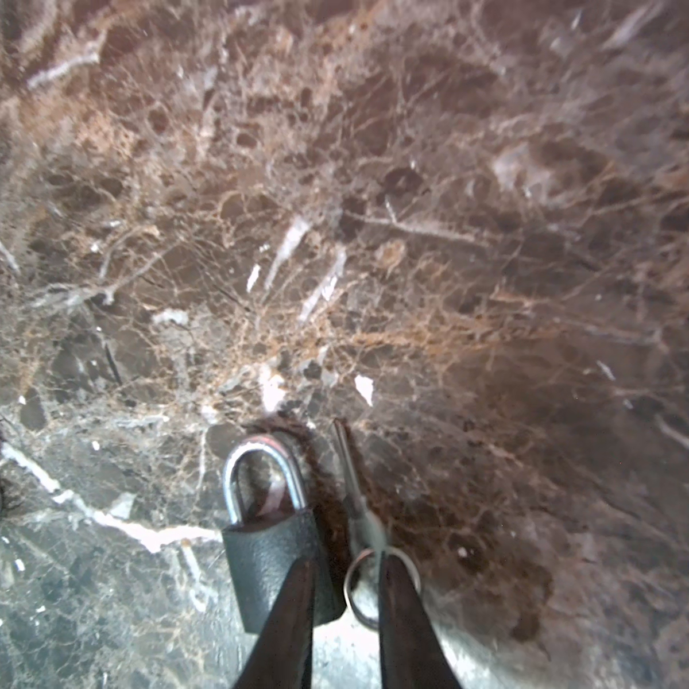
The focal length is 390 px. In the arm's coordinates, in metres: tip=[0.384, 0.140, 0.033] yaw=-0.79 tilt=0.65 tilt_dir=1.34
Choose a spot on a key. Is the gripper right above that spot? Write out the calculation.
Key: at (348, 471)
Going straight down, the gripper lands at: (361, 549)
Gap right in the image ~ -0.003 m
Gap up in the image ~ 0.020 m
Image right, in the arm's axes = (cos(yaw), sin(yaw)) = (cos(-0.79), sin(-0.79)) = (0.704, -0.710)
Image up, in the arm's axes = (-sin(yaw), cos(yaw)) = (0.710, 0.704)
Move = gap right * image right + gap up * image up = -0.003 * (0.704, -0.710) + 0.020 * (0.710, 0.704) = (0.012, 0.016) m
New position = tip + move = (0.384, 0.140) + (0.012, 0.016) = (0.396, 0.156) m
Distance to move = sqrt(0.012**2 + 0.016**2) = 0.02000 m
Lined up (within 0.02 m)? 0.02000 >= 0.02, so no
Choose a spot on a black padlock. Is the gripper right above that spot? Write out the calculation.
Black padlock: at (273, 549)
Going straight down, the gripper lands at: (361, 549)
Gap right in the image ~ -0.021 m
Gap up in the image ~ 0.001 m
Image right, in the arm's axes = (cos(yaw), sin(yaw)) = (cos(-0.79), sin(-0.79)) = (0.704, -0.710)
Image up, in the arm's axes = (-sin(yaw), cos(yaw)) = (0.710, 0.704)
Move = gap right * image right + gap up * image up = -0.021 * (0.704, -0.710) + 0.001 * (0.710, 0.704) = (-0.014, 0.016) m
New position = tip + move = (0.384, 0.140) + (-0.014, 0.016) = (0.370, 0.156) m
Distance to move = sqrt((-0.014)**2 + 0.016**2) = 0.021 m
Lined up (within 0.02 m)? 0.021 >= 0.02, so no
